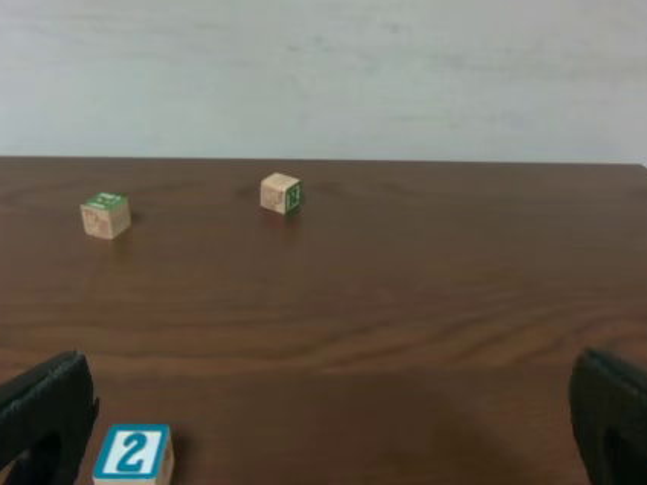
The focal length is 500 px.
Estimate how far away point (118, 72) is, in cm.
59.1
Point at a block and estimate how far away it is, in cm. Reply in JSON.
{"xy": [106, 211], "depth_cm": 43.2}
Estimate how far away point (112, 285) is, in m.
0.391
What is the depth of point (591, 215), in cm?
54.7
